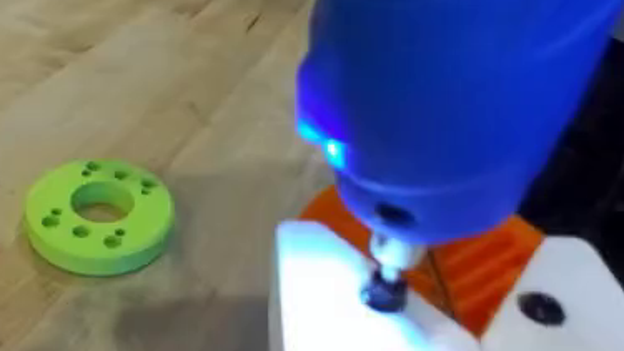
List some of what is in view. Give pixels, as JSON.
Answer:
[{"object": "small dark screw", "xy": [388, 291]}]

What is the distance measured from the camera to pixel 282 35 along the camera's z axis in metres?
0.655

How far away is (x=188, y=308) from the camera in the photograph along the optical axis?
0.343 metres

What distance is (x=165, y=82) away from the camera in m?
0.524

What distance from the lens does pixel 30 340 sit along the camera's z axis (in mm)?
301

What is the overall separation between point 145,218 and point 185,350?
84mm

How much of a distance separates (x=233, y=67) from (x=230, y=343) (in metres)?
0.314

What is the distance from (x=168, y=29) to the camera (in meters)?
0.607

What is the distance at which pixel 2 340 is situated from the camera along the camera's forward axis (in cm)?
29.6

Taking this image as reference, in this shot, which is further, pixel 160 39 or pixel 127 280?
pixel 160 39

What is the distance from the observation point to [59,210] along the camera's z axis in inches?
13.84

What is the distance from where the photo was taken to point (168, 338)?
0.324 meters

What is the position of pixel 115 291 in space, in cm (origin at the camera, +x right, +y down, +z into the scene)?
(-11.1, 6.6, 33.7)

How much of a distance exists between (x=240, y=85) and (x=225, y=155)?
110 mm

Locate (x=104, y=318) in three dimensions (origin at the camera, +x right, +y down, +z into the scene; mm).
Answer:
(-113, 78, 323)

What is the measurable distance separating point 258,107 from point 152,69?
105mm

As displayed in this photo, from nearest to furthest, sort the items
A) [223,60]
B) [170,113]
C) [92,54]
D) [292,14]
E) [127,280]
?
[127,280] < [170,113] < [92,54] < [223,60] < [292,14]

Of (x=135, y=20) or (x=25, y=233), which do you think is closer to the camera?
(x=25, y=233)
